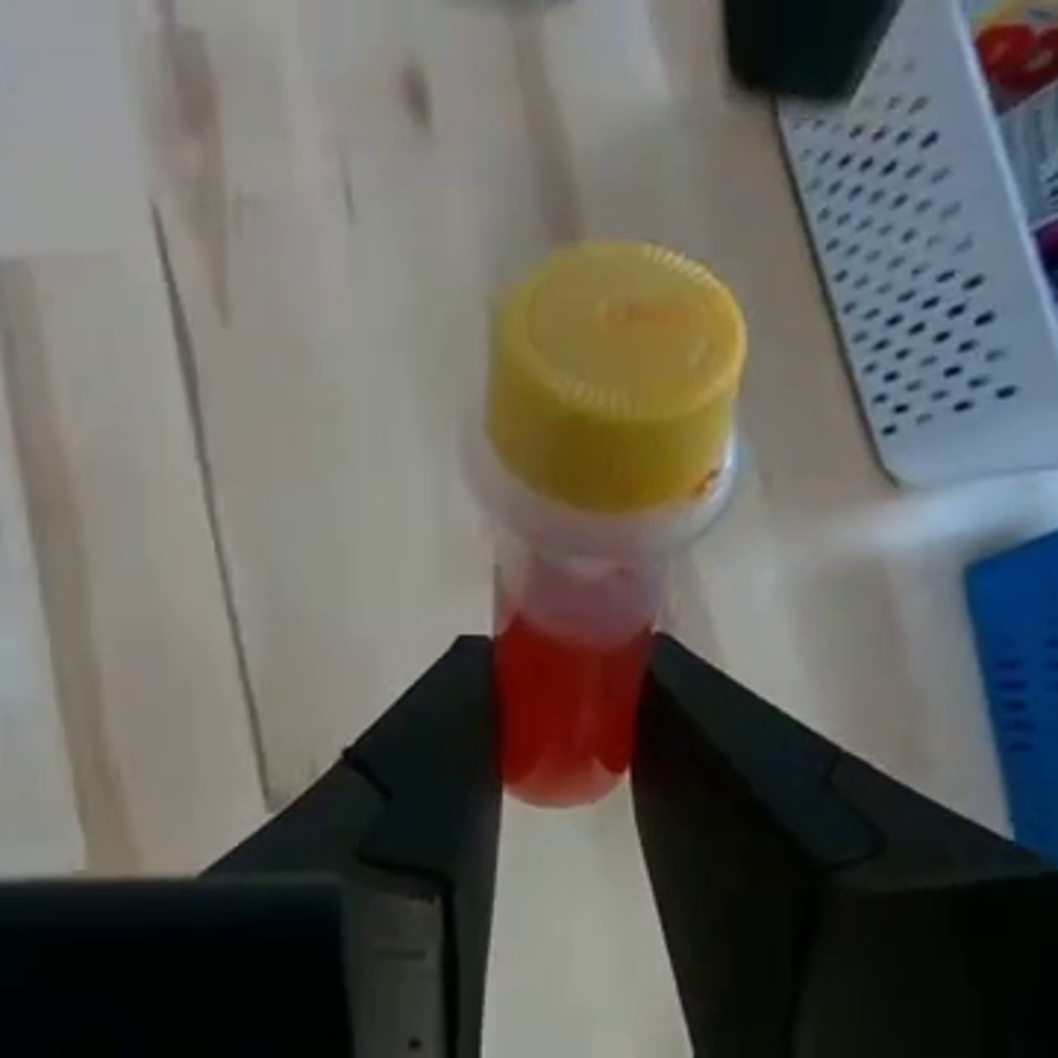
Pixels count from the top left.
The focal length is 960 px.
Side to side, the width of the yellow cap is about 15 millimeters.
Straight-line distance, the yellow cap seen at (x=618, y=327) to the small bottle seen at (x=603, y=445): 8 millimeters.
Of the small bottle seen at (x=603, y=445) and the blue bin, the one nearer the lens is the small bottle.
